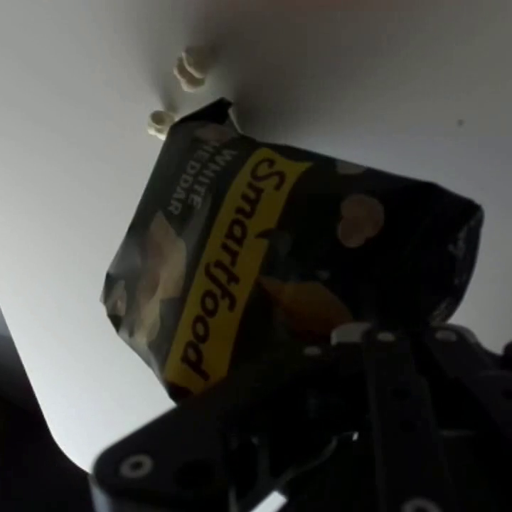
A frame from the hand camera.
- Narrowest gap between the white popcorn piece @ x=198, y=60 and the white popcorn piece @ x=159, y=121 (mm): 41
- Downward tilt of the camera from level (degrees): 45
